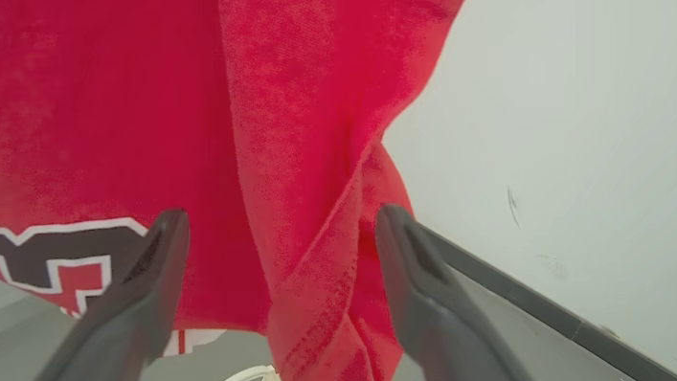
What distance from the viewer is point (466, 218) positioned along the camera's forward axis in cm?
88.9

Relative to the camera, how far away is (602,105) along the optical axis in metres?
0.697

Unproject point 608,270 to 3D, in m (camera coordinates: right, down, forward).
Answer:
(0.388, 0.119, 0.745)

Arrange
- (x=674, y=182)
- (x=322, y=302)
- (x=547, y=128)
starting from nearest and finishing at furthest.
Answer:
(x=322, y=302), (x=674, y=182), (x=547, y=128)

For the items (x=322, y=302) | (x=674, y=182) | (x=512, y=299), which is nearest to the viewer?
(x=322, y=302)

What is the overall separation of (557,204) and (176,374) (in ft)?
2.004

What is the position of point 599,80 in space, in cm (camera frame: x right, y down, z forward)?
(33.6, -14.0, 69.4)

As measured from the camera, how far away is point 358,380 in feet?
0.454

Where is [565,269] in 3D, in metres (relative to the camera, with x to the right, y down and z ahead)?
(0.349, 0.125, 0.790)

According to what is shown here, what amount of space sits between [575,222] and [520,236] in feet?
0.294

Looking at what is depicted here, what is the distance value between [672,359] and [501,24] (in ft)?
1.758

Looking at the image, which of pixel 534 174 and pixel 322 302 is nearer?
pixel 322 302

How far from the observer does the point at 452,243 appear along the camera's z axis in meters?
0.923

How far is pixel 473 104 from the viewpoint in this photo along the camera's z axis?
827mm

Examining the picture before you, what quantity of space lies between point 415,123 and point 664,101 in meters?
0.366

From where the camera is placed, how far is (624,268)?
2.389ft

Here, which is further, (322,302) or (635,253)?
(635,253)

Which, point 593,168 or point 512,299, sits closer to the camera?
point 593,168

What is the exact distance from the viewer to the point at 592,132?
0.715m

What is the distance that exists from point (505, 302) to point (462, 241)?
0.128m

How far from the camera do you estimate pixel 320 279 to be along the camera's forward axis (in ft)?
0.409

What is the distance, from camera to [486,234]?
0.870 meters

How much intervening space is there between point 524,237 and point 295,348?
759 millimetres
